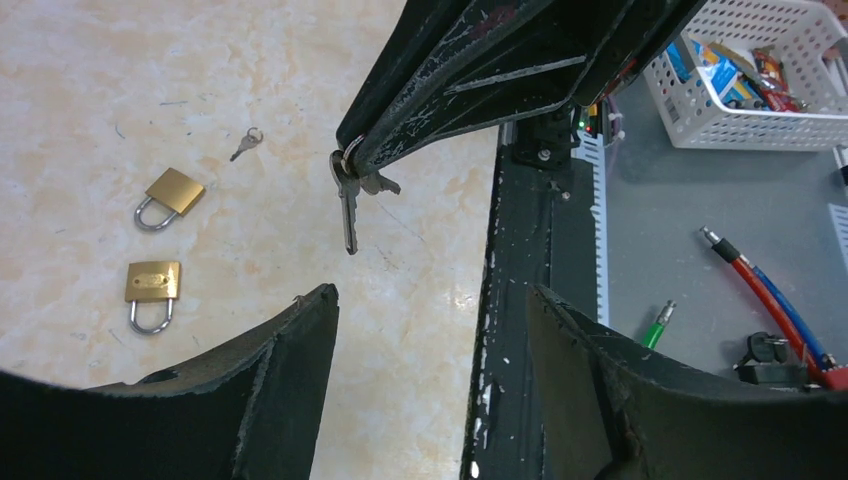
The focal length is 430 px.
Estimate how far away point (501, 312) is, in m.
0.411
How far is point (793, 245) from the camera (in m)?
0.536
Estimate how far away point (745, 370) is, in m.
0.432
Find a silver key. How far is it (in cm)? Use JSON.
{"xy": [348, 184], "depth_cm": 13.5}
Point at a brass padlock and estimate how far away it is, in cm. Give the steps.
Position in the image: (175, 190)
Edges: (140, 227), (190, 178)
Size in pixels = sqrt((190 - 140)**2 + (227 - 178)**2) = 70 px
Real size ~ 5.8 cm
Distance = focal length * real size / size in pixels = 430 * 5.8 / 70 = 35.6 cm
